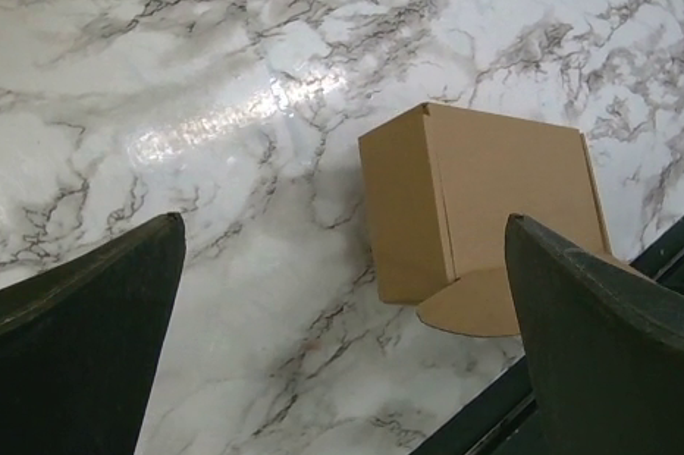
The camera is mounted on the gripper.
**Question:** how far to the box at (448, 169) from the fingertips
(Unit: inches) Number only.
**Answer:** 5.8

